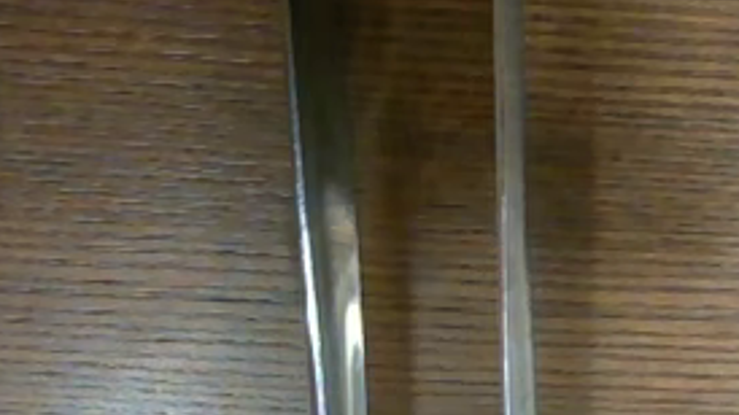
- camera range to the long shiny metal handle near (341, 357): 12 cm
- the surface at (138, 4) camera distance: 11 cm
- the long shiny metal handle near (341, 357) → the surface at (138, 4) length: 5 cm
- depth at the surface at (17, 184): 12 cm
